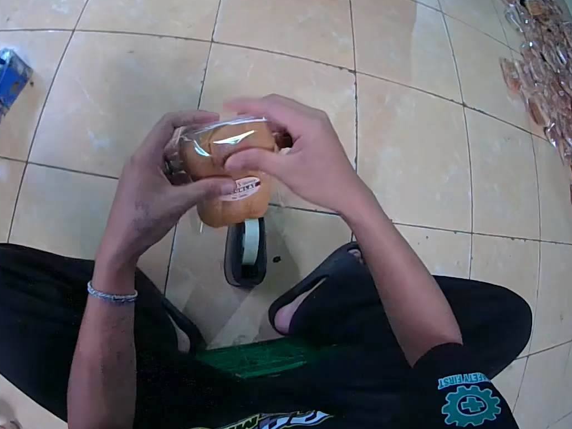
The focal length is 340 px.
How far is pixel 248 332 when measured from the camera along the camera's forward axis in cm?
70.7

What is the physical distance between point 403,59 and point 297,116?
0.824 m

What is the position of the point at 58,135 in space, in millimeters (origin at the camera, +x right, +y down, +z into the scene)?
(-525, -176, 648)

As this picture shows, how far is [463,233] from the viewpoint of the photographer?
0.900 meters

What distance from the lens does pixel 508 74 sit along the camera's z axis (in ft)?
3.519

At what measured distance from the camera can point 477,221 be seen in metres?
0.921

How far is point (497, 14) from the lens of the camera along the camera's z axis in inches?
46.59

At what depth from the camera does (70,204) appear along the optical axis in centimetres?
63.0

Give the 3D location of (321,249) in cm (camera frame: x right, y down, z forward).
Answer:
(8.2, 8.1, 77.3)

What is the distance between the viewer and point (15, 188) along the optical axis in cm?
61.0

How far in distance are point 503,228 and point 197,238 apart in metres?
0.932

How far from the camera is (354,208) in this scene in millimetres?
330

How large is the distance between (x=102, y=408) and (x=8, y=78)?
2.543ft

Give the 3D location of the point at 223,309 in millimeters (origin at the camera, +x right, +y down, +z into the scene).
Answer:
(-126, 206, 704)

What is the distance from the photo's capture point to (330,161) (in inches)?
12.30

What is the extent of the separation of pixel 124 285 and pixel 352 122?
720 millimetres
